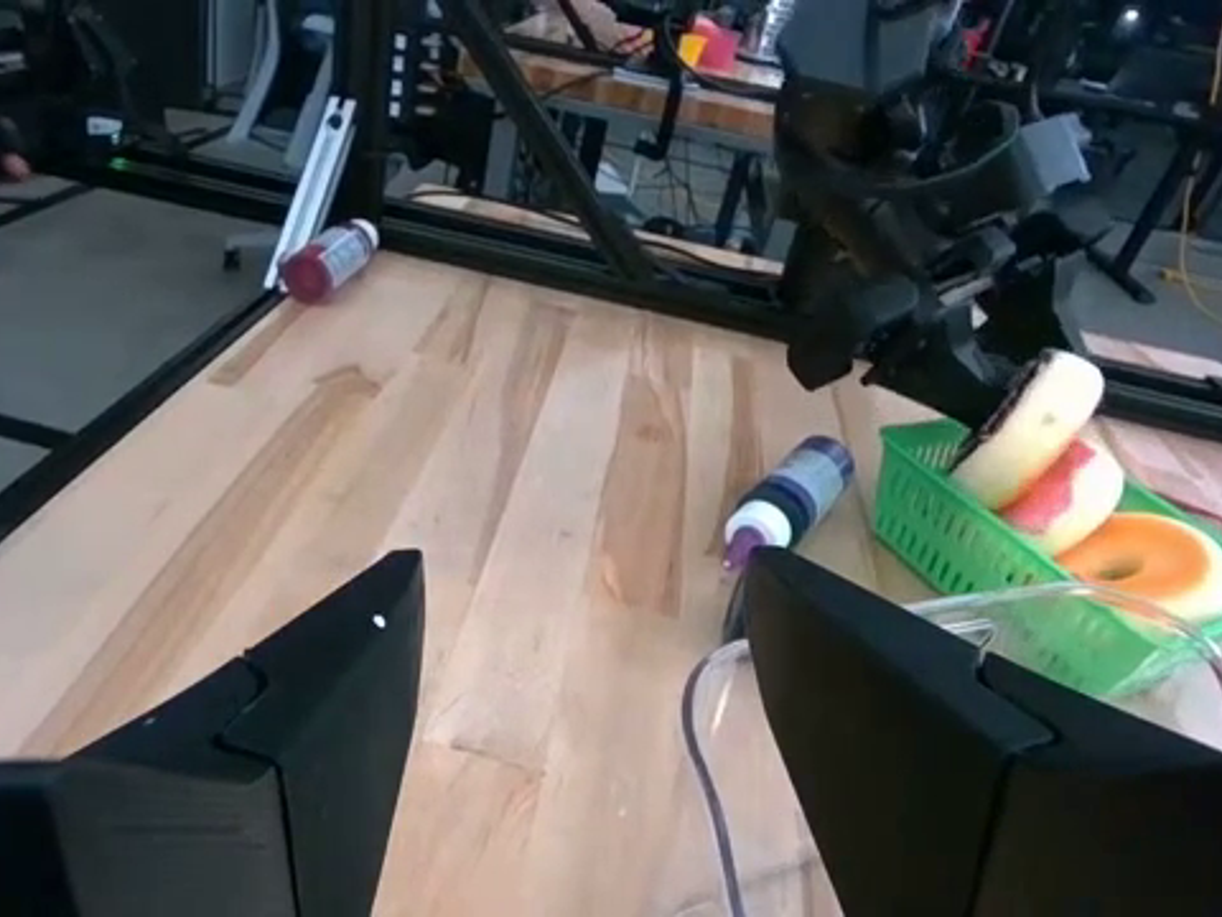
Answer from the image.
how long is the doughnut actually, not in the image
[millimeters] No need to be exact. Number only.
=> 77
With the gripper opened to 18 mm, will the doughnut fit between the fingers? True or false?
=> False
Quick one: depth of the doughnut? [millimeters] No need to be exact. Number only.
=> 352
